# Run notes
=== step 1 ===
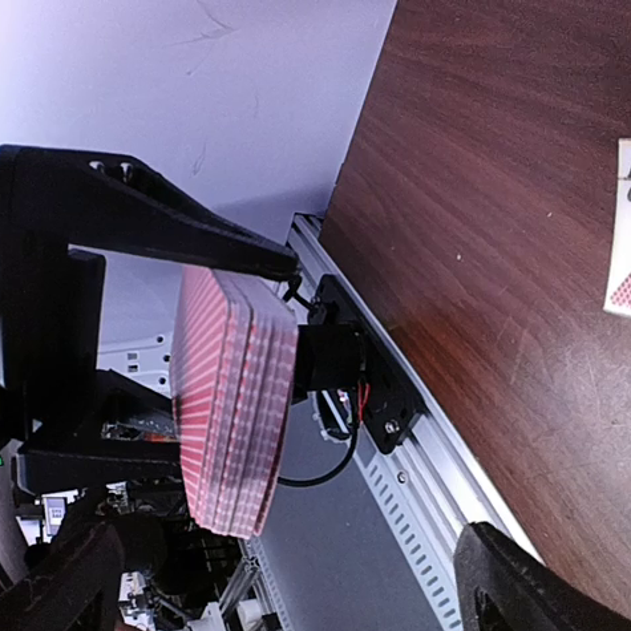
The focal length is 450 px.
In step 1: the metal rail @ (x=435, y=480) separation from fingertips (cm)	28
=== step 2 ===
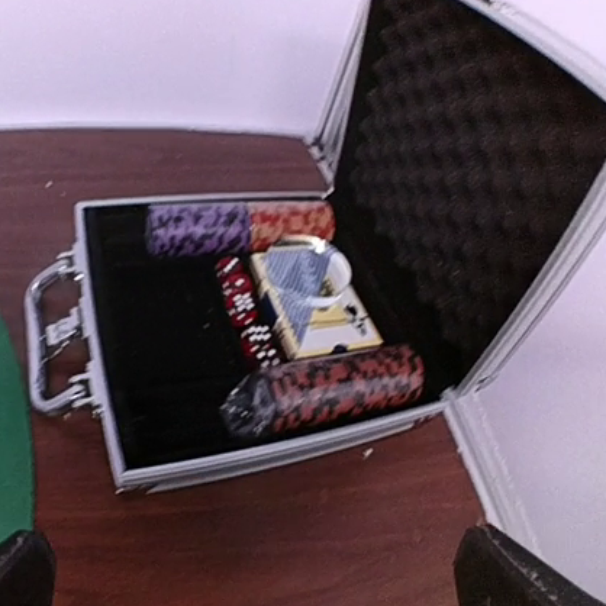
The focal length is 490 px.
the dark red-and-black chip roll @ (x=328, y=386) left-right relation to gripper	right
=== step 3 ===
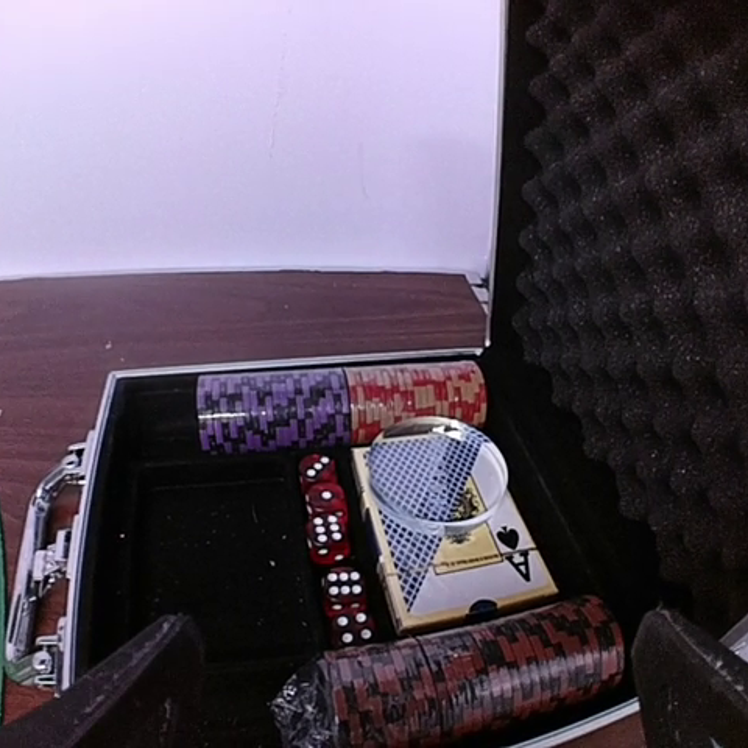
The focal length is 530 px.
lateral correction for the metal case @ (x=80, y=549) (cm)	13 left
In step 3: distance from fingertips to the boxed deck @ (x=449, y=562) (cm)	11
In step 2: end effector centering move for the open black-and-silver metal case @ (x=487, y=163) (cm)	13 right, then 6 up
